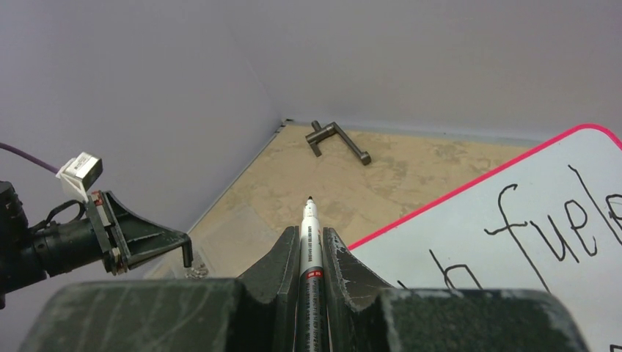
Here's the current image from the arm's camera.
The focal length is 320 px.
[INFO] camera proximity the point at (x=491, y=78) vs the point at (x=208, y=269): the point at (x=491, y=78)
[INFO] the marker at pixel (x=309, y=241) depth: 0.13 m
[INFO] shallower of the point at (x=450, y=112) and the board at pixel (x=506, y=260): the board at pixel (x=506, y=260)
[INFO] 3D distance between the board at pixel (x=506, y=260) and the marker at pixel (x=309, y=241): 0.27 m
